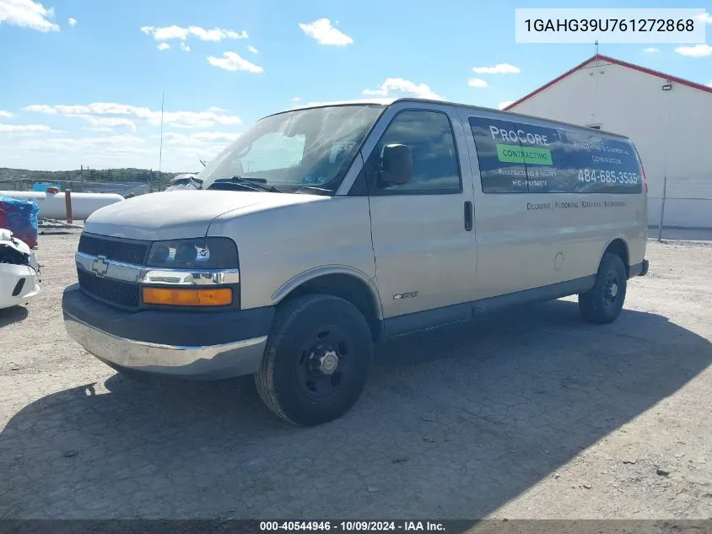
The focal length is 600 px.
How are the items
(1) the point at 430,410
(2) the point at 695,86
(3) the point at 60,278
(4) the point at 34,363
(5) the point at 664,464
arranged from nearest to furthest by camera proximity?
(5) the point at 664,464
(1) the point at 430,410
(4) the point at 34,363
(3) the point at 60,278
(2) the point at 695,86

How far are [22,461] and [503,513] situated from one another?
2.71 m

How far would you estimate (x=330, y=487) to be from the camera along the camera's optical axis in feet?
10.7

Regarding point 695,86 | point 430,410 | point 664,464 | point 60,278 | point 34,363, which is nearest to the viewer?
point 664,464

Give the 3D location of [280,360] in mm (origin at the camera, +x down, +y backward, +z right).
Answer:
(571, -3668, -460)

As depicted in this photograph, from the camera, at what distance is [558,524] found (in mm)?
2978

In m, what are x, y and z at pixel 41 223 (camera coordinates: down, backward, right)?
(-1.39, -19.05, -9.95)

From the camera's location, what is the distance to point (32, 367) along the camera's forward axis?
5111mm

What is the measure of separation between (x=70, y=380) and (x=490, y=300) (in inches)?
140

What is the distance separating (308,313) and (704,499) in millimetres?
2431

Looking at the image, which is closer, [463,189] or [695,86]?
[463,189]

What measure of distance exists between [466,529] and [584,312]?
4.83 meters

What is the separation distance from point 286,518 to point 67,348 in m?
3.62

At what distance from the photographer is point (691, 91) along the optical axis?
887 inches

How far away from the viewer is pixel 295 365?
3.76m

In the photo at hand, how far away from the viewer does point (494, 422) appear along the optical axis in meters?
4.18

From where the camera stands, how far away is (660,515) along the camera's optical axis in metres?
3.06

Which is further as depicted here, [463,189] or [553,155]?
[553,155]

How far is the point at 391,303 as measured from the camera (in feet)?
14.4

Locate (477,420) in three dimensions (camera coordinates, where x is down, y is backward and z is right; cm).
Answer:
(107, -420, 85)

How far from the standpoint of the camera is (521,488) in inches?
130

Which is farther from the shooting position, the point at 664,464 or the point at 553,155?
the point at 553,155

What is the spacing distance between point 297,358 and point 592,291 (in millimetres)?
4466
